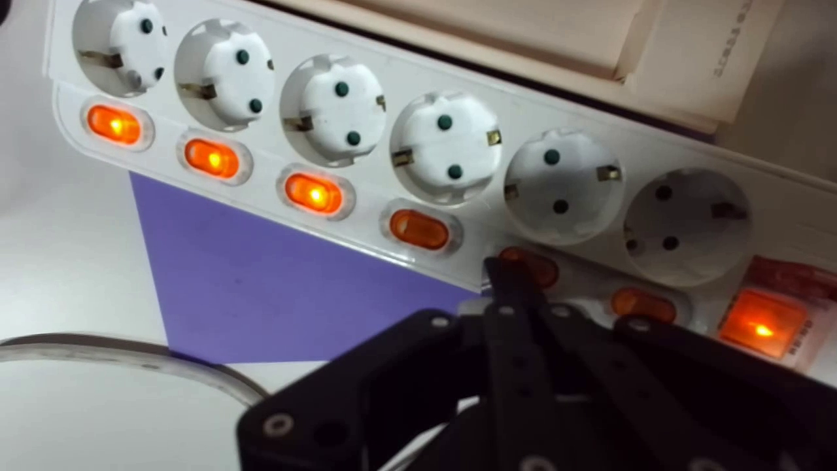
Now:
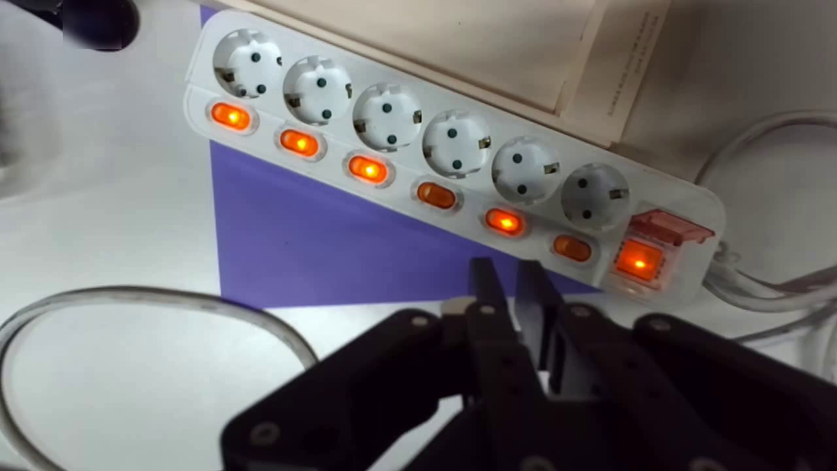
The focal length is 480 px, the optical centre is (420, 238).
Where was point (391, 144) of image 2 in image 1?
[353, 146]
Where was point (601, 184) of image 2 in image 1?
[697, 193]
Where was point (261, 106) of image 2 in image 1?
[151, 106]
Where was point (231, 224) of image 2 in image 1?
[165, 259]
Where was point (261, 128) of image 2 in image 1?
[159, 139]
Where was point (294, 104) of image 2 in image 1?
[208, 96]
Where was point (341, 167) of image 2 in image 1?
[276, 192]
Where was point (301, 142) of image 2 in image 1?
[213, 158]
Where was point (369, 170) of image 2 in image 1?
[314, 195]
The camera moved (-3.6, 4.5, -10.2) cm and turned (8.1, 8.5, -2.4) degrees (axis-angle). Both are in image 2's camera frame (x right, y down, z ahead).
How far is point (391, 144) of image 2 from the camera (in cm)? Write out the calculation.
Match in image 1: (353, 146)
Lens distortion: small
Corrected for the turn = (353, 146) rotated by (-8.1, -8.5, 2.4) degrees = (283, 209)
Parallax in x = 283 - 391 = -108 px
Pixels from centre = 283 - 420 = -137 px
Depth = (focal length × move right - pixels from centre × move ahead) / parallax = (480 × (-3.6) - (-137) × (-10.2)) / (-108) = (-1728 - 1397.4) / (-108) = -3125.4 / (-108) = 28.9 cm
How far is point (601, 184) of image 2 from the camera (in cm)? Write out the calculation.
Match in image 1: (697, 193)
Lens distortion: small
Corrected for the turn = (697, 193) rotated by (-8.1, -8.5, 2.4) degrees = (609, 271)
Parallax in y = 271 - 184 = 87 px
Pixels from centre = 271 - 238 = 33 px
Depth = (focal length × move down - pixels from centre × move ahead) / parallax = (480 × 4.5 - 33 × (-10.2)) / 87 = (2160 - (-336.6)) / 87 = 2496.6 / 87 = 28.7 cm
